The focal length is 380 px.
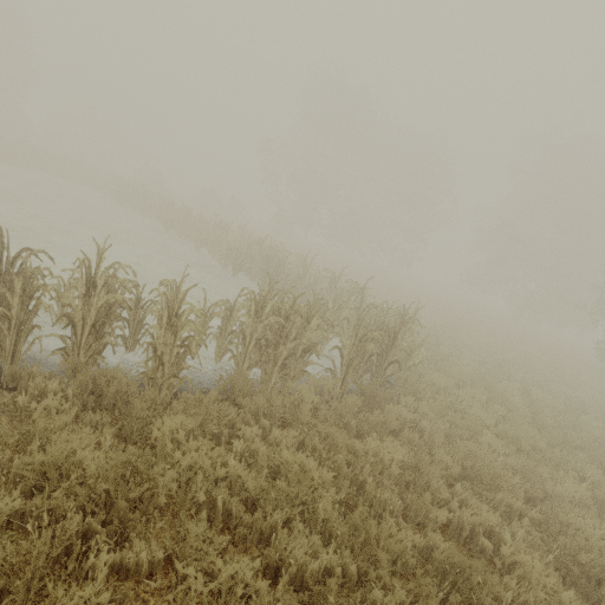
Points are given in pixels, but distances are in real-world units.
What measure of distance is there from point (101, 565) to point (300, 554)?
166cm

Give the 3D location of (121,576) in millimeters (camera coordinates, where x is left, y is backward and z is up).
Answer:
(1513, -3040, -2269)

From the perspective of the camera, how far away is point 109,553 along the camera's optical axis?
3.18 meters

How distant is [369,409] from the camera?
6.95 meters

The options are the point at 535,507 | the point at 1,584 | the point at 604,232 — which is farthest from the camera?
the point at 604,232

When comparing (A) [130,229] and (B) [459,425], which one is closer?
(B) [459,425]

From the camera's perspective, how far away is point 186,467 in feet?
13.3

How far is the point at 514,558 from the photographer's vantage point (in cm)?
435

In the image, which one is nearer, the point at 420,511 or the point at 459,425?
the point at 420,511

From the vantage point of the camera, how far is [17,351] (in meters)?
4.77

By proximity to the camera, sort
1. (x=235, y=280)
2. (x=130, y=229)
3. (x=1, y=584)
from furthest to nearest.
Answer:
(x=130, y=229)
(x=235, y=280)
(x=1, y=584)

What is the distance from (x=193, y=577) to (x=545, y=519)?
17.9 ft

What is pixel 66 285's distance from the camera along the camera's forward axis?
21.9 ft

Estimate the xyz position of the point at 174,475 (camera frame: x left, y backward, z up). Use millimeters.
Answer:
(1239, -3548, -1658)

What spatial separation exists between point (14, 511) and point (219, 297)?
401 inches

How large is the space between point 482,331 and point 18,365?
75.1 ft

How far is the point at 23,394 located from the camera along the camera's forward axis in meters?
4.27

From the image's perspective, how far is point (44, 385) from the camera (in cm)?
441

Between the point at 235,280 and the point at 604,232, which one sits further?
the point at 604,232

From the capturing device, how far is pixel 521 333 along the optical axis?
95.0 feet
